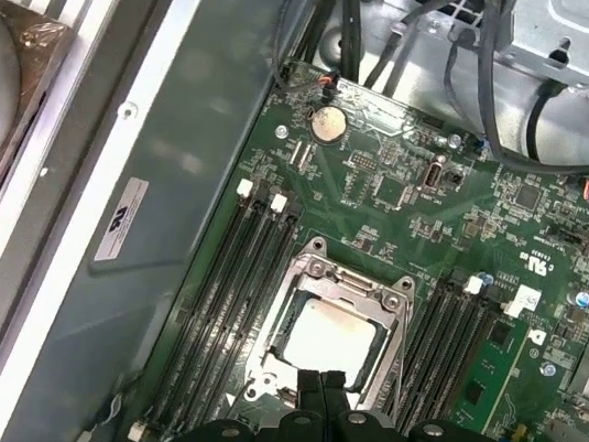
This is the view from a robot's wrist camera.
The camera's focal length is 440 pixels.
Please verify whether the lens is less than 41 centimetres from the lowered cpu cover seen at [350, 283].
yes

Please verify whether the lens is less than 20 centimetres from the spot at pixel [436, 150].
no

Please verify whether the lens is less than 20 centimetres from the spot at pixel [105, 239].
yes

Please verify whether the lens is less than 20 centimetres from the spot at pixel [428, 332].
no

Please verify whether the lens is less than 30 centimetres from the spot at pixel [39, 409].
yes

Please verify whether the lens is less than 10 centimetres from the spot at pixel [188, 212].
no

